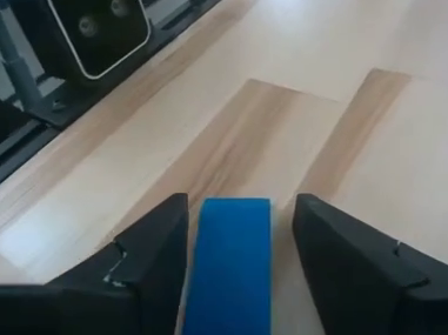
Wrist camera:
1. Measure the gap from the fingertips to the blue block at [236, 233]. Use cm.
0.8
